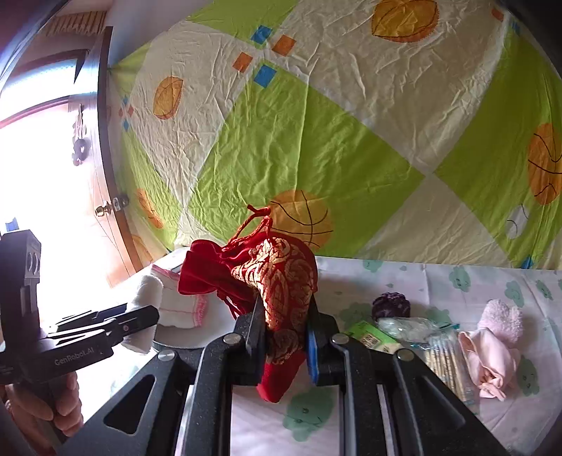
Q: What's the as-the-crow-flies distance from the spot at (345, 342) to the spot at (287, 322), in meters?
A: 0.028
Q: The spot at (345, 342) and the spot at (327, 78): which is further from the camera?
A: spot at (327, 78)
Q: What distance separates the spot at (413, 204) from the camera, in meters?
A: 0.322
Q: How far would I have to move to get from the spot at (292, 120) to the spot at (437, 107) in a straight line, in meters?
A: 0.246
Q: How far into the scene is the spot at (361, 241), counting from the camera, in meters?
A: 0.405
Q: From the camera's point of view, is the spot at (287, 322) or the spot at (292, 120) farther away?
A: spot at (292, 120)
